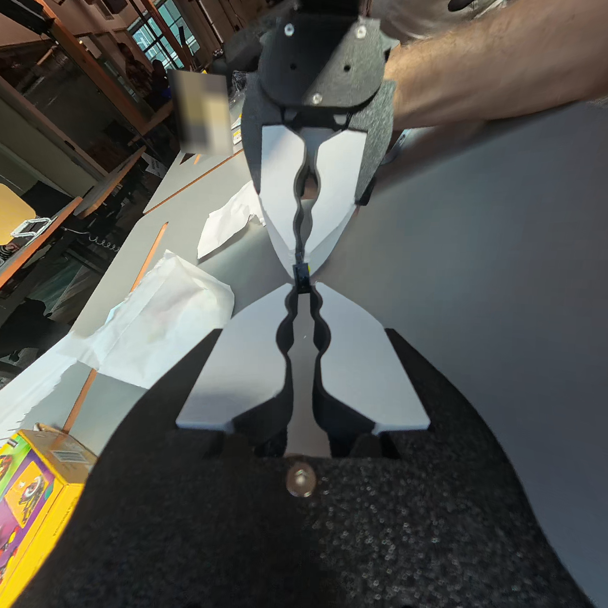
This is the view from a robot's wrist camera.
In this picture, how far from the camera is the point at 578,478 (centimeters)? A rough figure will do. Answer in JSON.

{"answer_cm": 10}

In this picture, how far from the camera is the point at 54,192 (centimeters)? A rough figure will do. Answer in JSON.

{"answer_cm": 277}

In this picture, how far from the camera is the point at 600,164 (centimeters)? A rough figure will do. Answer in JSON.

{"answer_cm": 17}

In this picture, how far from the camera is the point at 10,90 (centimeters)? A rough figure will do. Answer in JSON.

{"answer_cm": 380}

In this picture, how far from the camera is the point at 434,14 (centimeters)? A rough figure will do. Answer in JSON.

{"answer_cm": 63}

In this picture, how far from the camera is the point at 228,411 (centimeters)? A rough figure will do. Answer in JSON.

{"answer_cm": 7}

